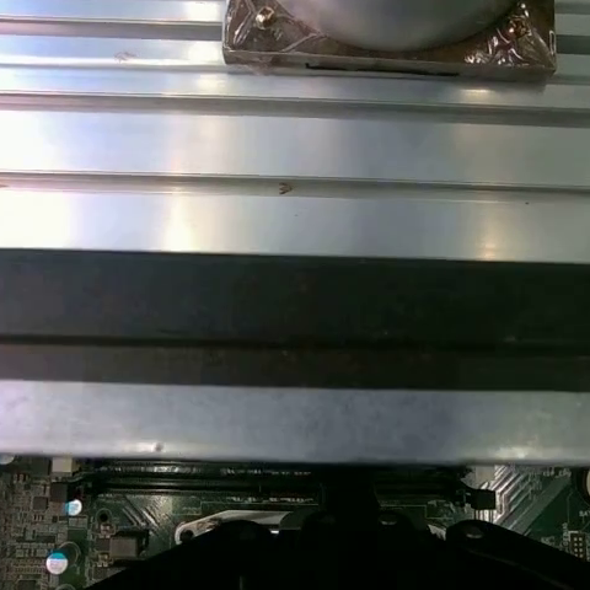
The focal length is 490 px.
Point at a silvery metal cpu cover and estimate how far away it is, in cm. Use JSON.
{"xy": [470, 37], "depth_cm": 23.2}
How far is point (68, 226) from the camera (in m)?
0.226
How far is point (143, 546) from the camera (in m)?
0.181
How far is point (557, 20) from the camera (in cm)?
24.5
